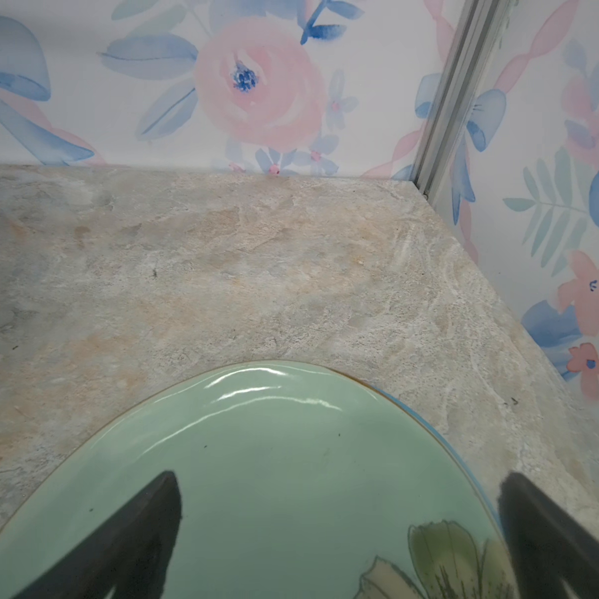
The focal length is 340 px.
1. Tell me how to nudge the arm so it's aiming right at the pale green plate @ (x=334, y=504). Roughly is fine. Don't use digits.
Left: zero inches, down: three inches.
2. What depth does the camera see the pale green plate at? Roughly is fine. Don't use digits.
Six inches.
